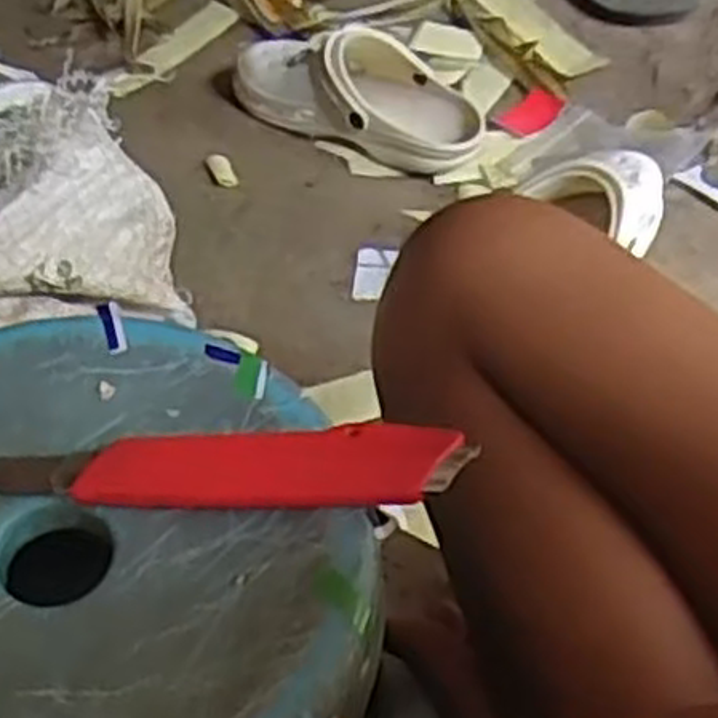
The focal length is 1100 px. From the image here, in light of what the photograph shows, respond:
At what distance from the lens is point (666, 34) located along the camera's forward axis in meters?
1.106

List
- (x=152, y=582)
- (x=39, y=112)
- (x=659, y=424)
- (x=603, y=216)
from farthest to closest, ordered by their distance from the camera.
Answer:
(x=603, y=216) → (x=39, y=112) → (x=659, y=424) → (x=152, y=582)

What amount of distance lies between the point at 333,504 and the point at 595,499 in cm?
12.6

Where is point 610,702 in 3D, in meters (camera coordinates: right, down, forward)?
(0.097, 0.133, 0.430)

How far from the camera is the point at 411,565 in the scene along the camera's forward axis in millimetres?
555

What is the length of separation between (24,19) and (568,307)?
906 millimetres

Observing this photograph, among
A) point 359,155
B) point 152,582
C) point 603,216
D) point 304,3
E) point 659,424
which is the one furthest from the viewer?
point 304,3

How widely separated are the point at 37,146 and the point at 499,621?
0.390 m

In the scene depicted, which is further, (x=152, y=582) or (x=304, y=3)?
(x=304, y=3)

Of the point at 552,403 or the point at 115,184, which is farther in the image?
the point at 115,184

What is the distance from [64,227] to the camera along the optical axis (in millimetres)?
659

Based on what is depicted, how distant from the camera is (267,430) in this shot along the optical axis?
405mm

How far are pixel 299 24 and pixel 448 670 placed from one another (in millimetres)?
825

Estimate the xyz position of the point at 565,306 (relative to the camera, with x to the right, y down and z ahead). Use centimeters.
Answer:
(8.5, -2.1, 47.8)

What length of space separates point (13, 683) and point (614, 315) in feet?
0.926

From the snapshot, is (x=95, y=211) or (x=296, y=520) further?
(x=95, y=211)

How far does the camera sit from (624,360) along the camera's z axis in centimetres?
46.7

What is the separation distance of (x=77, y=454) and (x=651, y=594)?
8.93 inches

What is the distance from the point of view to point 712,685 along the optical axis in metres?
0.420

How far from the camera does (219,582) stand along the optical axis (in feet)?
1.214

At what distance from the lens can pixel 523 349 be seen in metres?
0.475

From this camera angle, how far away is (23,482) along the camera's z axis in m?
0.398

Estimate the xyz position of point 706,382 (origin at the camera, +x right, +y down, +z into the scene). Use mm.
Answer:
(138, 11, 461)
